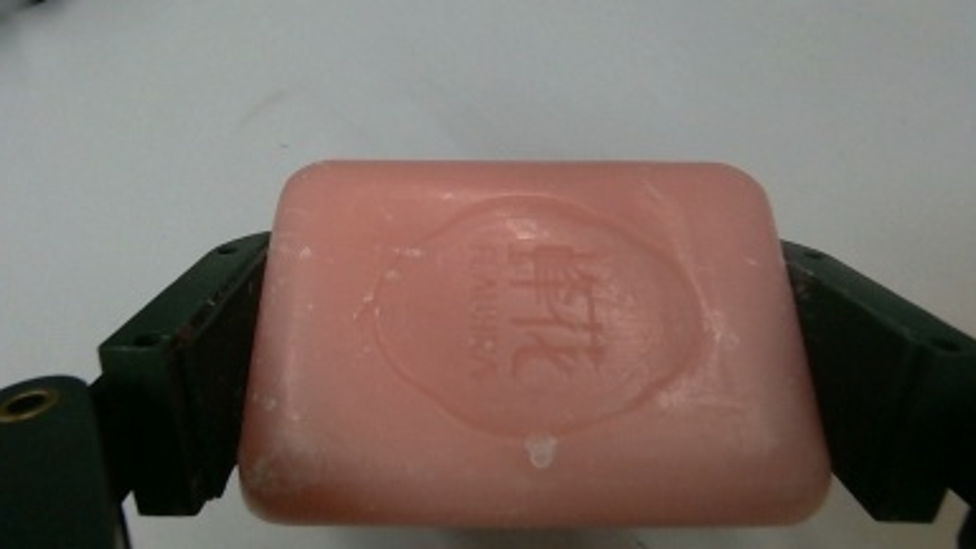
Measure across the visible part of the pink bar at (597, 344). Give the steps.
Physical span ≈ 7.4 cm
Opposite edges: (257, 344), (799, 344)
Apparent span = 799 − 257 = 542 px
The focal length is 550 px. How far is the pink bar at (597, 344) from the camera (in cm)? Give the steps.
Distance = focal length × physical span ÷ apparent span = 550 × 7.4 ÷ 542 = 7.5 cm
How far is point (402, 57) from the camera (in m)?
0.181
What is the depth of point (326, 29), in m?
0.190
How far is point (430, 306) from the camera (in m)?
0.075
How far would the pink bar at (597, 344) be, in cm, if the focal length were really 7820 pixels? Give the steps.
Distance = focal length × physical span ÷ apparent span = 7820 × 7.4 ÷ 542 = 106.8 cm
